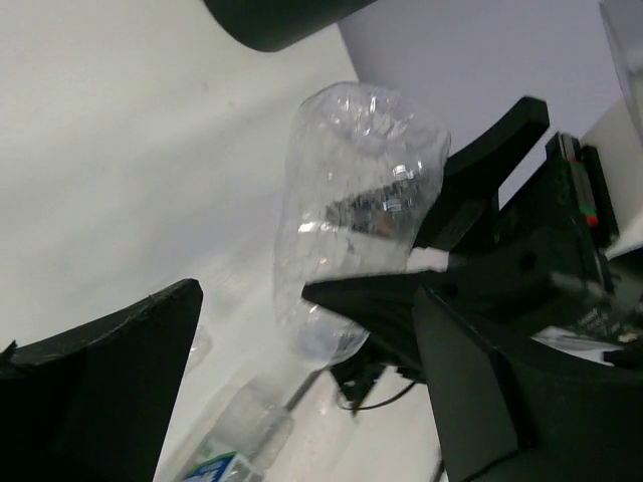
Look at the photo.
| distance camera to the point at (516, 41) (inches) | 21 |
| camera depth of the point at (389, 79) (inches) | 26 |
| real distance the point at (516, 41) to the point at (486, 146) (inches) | 19 |
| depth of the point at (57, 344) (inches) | 3 |
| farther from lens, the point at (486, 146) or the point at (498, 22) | point at (498, 22) |
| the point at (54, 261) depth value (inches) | 14 |
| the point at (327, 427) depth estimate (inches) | 23 |
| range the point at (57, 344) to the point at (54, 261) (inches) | 13 |
